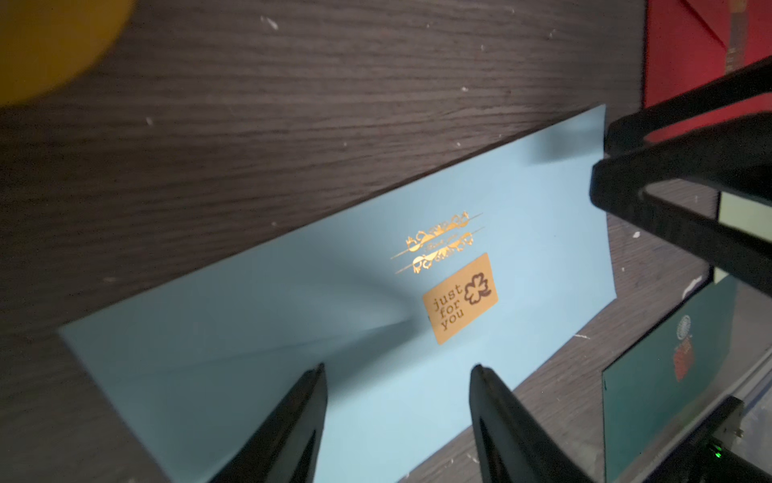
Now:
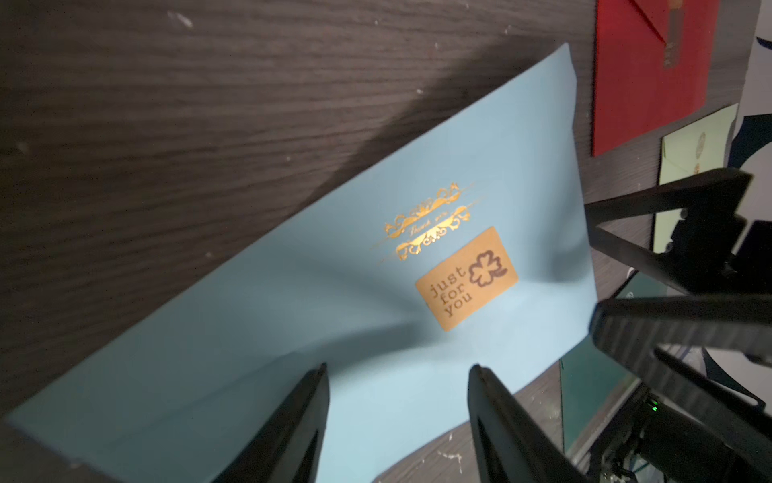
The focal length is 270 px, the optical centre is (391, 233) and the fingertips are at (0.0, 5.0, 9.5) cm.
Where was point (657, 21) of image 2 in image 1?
[715, 25]
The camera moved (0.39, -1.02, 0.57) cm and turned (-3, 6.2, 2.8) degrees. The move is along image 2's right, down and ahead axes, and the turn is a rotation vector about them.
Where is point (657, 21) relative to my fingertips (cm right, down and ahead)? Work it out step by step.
Match in image 1: (715, 25)
Lens distortion: small
Corrected for the turn = (715, 25) rotated by (3, -6.2, -2.8) degrees = (653, 13)
Disparity in y = 13 − 21 = -8 px, too small to triangulate
Estimated depth ≈ 17.4 cm
Right of the camera ≈ 17.2 cm
Down from the camera ≈ -12.9 cm
From the fingertips = (right, down, depth) − fingertips = (17.2, -12.9, 17.4) − (0.0, 5.0, 9.5) = (17.2, -17.9, 7.9) cm
Between the fingers? no
